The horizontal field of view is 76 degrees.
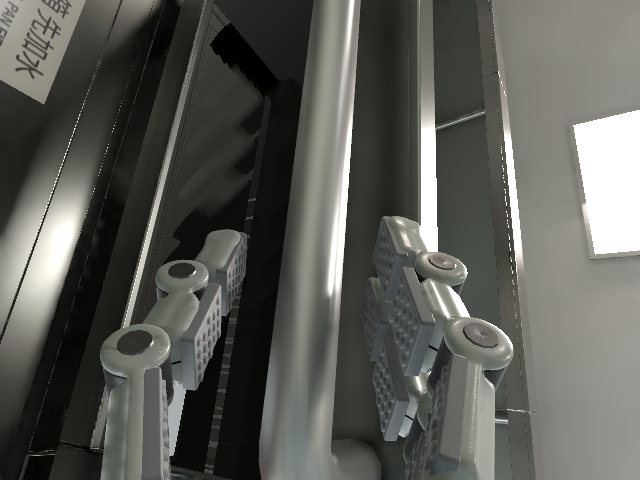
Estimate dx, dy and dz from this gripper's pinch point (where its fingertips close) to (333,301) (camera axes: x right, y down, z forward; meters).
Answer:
(0.009, 0.012, 0.010)

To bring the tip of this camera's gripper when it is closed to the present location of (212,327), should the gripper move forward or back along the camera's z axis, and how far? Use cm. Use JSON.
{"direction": "back", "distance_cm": 3.3}

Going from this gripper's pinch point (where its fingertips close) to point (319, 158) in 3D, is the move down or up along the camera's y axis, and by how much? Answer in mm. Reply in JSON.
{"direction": "up", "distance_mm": 46}

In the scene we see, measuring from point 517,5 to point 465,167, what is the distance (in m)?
1.44

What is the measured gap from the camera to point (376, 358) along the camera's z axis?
141 millimetres

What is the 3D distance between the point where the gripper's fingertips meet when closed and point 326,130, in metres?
0.07

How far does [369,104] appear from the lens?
252 mm

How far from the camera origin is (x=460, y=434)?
0.228ft

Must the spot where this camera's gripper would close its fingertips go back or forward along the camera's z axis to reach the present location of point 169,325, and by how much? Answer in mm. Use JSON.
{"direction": "back", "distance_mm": 43}

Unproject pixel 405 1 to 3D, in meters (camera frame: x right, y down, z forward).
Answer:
(0.056, -0.156, 0.267)

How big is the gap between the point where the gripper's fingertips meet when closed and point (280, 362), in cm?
3.3

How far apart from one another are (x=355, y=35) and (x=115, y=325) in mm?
256

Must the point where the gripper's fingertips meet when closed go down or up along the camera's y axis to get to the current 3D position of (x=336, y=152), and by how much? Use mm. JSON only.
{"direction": "up", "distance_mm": 49}

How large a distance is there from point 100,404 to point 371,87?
0.913 feet

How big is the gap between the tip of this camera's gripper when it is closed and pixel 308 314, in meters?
0.02

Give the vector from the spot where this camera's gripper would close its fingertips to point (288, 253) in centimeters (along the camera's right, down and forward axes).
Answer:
(-0.8, -0.6, 1.6)

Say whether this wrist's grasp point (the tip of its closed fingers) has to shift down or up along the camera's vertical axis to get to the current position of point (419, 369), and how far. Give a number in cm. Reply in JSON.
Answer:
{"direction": "down", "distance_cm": 2.0}

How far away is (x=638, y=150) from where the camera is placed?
5.610 feet

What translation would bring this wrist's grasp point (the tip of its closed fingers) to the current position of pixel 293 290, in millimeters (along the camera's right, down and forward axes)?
(-6, 7, 8)

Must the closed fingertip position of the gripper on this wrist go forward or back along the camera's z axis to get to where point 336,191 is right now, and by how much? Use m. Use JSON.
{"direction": "forward", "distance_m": 0.024}
